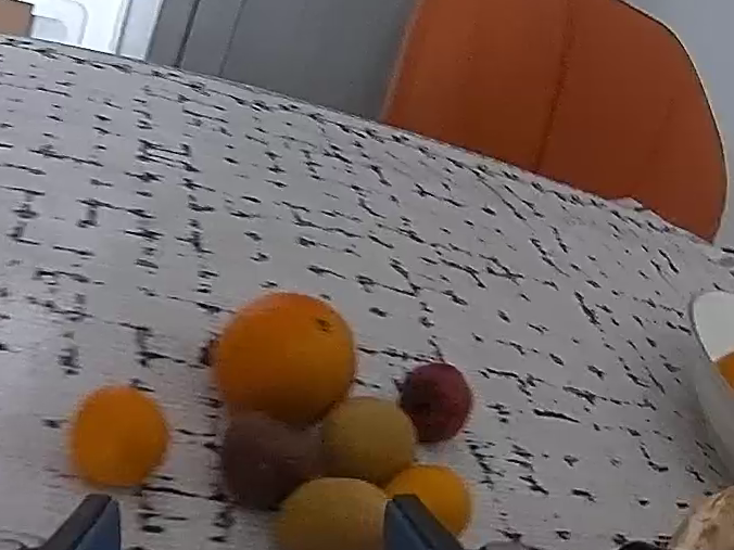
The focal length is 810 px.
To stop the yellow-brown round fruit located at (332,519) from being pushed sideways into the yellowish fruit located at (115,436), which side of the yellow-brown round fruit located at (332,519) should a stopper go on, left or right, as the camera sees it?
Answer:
Left.
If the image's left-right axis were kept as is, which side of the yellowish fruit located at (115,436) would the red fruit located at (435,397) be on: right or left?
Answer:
Right.
